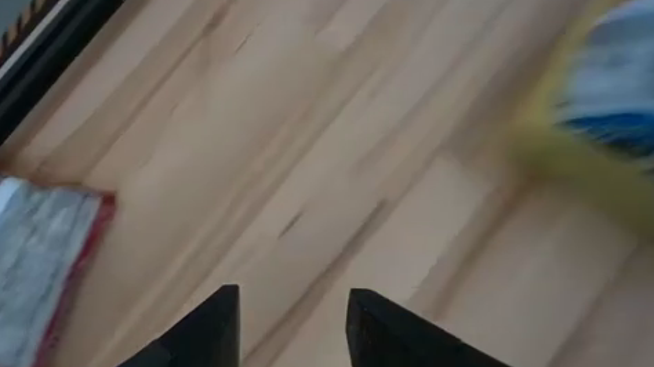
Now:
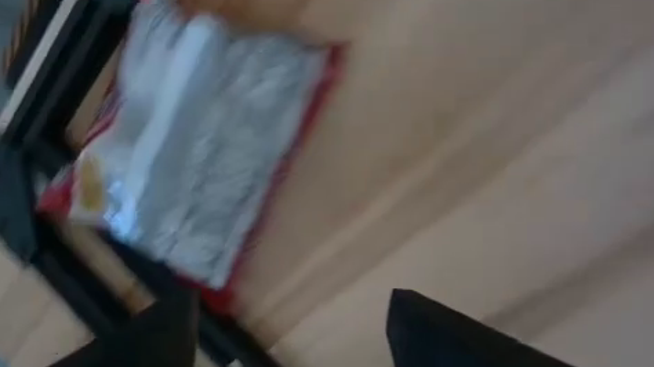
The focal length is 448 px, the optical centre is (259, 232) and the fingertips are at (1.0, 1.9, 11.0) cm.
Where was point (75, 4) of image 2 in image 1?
out of view
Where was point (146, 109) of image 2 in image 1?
out of view
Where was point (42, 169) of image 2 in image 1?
out of view
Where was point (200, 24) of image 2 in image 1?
[11, 181]
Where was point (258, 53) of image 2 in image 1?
[52, 198]
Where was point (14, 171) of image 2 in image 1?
out of view
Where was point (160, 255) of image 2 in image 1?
out of view
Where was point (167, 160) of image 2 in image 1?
out of view
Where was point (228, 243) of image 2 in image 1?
[32, 332]
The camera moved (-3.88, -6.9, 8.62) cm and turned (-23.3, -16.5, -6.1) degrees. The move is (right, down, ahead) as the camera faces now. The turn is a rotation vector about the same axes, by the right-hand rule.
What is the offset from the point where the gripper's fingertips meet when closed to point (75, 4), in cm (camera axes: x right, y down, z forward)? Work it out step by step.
Same point in image 1: out of view, so can't triangulate
Estimated depth ≈ 19.3 cm
Right of the camera = (x - centre x) · depth / focal length = (75 - 259) · 19.3 / 448 = -7.9 cm
Down from the camera = (y - centre y) · depth / focal length = (4 - 232) · 19.3 / 448 = -9.8 cm
From the fingertips = (right, down, depth) - fingertips = (-7.9, -9.8, 19.3) - (1.0, 1.9, 11.0) = (-8.9, -11.7, 8.3) cm
Would closing now pinch that exact spot? no
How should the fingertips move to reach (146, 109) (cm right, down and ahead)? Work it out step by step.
Same point in image 1: out of view, so can't triangulate
Estimated depth ≈ 17.1 cm
Right of the camera = (x - centre x) · depth / focal length = (146 - 259) · 17.1 / 448 = -4.3 cm
Down from the camera = (y - centre y) · depth / focal length = (109 - 232) · 17.1 / 448 = -4.7 cm
From the fingertips = (right, down, depth) - fingertips = (-4.3, -4.7, 17.1) - (1.0, 1.9, 11.0) = (-5.3, -6.6, 6.1) cm
Would closing now pinch that exact spot? no
